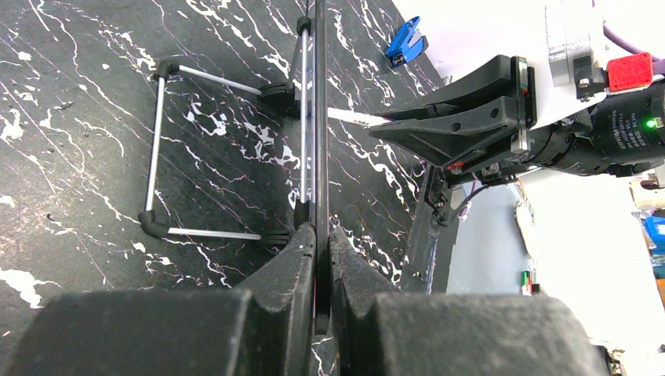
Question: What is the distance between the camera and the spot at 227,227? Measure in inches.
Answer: about 12.2 inches

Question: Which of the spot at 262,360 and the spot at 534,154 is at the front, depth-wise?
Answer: the spot at 262,360

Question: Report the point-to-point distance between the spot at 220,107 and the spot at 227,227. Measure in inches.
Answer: about 4.7 inches

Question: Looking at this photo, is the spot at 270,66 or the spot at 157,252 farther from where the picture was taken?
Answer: the spot at 270,66

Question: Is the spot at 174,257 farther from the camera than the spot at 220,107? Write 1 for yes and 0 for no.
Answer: 0

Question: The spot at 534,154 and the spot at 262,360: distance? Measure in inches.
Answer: about 12.3 inches

